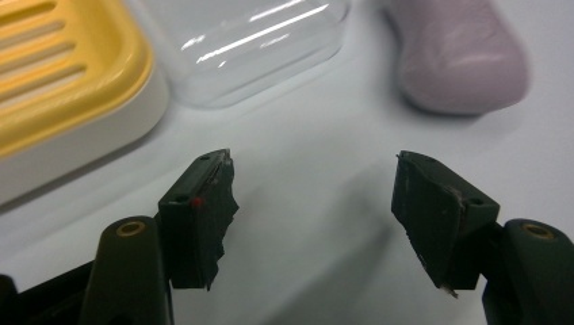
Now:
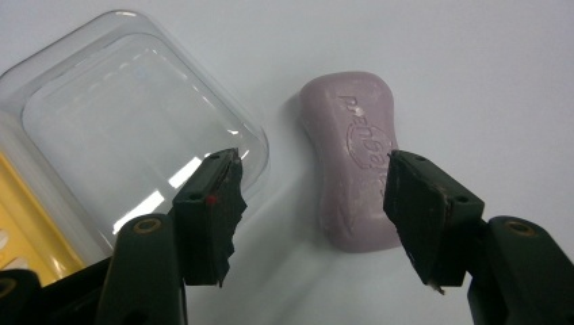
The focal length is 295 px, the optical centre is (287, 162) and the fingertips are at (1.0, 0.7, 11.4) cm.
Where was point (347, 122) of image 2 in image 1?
out of view
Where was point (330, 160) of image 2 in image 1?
[418, 10]
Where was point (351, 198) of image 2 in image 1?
[445, 32]
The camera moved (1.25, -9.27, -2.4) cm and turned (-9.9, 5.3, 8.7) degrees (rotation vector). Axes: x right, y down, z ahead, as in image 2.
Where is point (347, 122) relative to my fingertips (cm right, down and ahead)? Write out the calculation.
Same point in image 1: out of view, so can't triangulate
Depth by eye ≈ 14.0 cm
Right of the camera = (x - centre x) × depth / focal length = (347 - 287) × 14.0 / 295 = 2.8 cm
Down from the camera = (y - centre y) × depth / focal length = (122 - 162) × 14.0 / 295 = -1.9 cm
Offset = (right, down, depth) - fingertips = (2.8, -1.9, 14.0) - (1.0, 0.7, 11.4) = (1.8, -2.6, 2.6) cm
Would closing now pinch that exact spot? no
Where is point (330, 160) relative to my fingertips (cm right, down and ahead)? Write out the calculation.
Same point in image 1: (418, 10)
Lens distortion: small
Corrected for the turn = (418, 10) rotated by (9.9, -5.3, -8.7) degrees = (370, -73)
Shift in y = -73 - 160 = -233 px
Pixels from centre = -73 - 162 = -235 px
Depth = (focal length × move down - pixels from centre × move ahead) / shift = (295 × (-9.27) - (-235) × (-2.4)) / (-233) = (-2734.65 - 564) / (-233) = -3298.65 / (-233) = 14.2 cm
Right of the camera = (x - centre x) × depth / focal length = (330 - 287) × 14.2 / 295 = 2.1 cm
Down from the camera = (y - centre y) × depth / focal length = (160 - 162) × 14.2 / 295 = -0.1 cm
Offset = (right, down, depth) - fingertips = (2.1, -0.1, 14.2) - (1.0, 0.7, 11.4) = (1.1, -0.8, 2.8) cm
Would closing now pinch that exact spot? no
